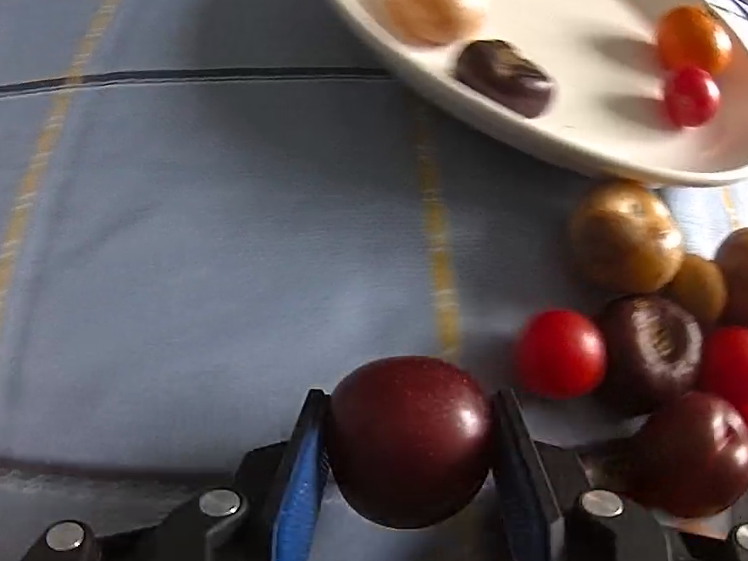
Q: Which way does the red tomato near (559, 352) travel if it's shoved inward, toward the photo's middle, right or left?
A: left
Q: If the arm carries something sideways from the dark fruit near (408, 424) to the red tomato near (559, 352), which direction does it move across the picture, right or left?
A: right
